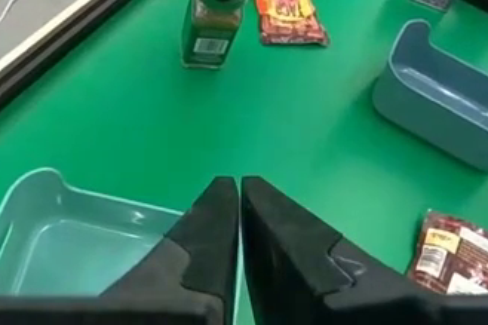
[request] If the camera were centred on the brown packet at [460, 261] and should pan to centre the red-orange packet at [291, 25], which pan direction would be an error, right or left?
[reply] right
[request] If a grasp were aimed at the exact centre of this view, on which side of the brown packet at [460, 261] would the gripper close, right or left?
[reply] left
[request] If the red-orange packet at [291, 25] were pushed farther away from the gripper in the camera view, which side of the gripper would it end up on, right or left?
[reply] right
